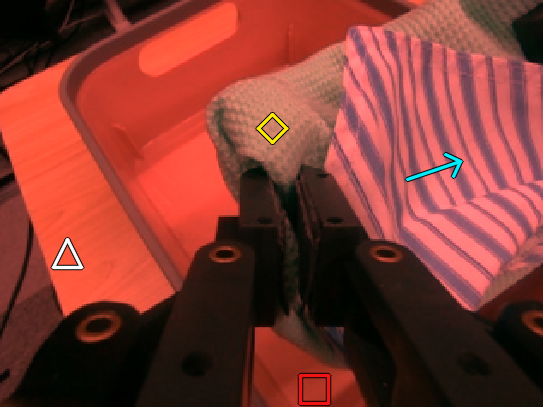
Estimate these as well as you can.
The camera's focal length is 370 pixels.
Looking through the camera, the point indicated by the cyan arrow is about 13.0 centimeters away.
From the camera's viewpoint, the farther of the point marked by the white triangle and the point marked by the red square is the point marked by the white triangle.
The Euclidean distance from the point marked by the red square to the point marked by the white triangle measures 19.0 centimeters.
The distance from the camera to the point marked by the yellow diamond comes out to 10.6 centimeters.
